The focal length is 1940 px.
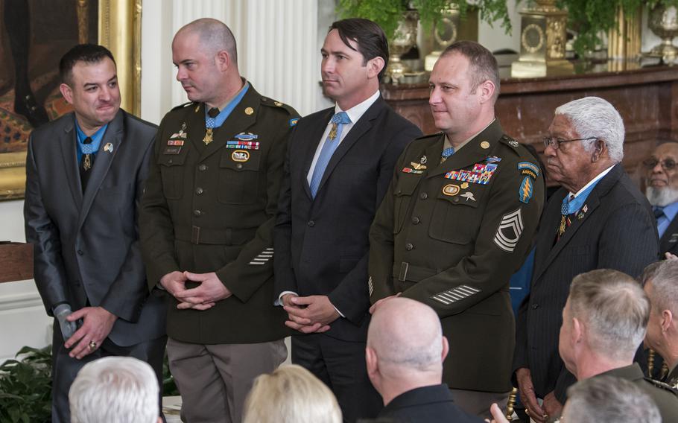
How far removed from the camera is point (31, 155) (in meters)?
8.39

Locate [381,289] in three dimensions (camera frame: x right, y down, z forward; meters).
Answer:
(0.15, 0.28, 7.11)

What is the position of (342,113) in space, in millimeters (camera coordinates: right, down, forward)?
(13, -389, 7713)

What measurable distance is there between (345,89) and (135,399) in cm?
330

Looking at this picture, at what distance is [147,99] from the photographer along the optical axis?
10966 millimetres

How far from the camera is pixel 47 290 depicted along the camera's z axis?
8228 mm

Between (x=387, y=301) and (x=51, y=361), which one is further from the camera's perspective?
(x=51, y=361)

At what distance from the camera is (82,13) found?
34.7ft

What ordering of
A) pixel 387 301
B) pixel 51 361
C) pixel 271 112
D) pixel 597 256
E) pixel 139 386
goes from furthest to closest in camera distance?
pixel 51 361 → pixel 271 112 → pixel 597 256 → pixel 387 301 → pixel 139 386

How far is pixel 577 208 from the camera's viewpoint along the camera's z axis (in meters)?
7.05

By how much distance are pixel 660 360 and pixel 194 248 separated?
1984 millimetres

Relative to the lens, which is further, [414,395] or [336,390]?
[336,390]

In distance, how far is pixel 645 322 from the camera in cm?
543

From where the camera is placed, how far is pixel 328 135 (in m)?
7.81

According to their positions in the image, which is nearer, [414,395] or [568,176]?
[414,395]

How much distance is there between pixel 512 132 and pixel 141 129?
16.3 ft

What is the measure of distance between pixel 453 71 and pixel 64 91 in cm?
207

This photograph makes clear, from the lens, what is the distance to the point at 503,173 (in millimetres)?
6870

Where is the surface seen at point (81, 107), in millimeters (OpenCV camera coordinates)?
(-1087, -439, 8213)

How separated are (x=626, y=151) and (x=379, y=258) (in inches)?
300

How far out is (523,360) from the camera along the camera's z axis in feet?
23.7

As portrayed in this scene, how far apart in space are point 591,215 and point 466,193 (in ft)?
1.48

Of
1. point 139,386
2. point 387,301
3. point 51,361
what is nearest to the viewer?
point 139,386
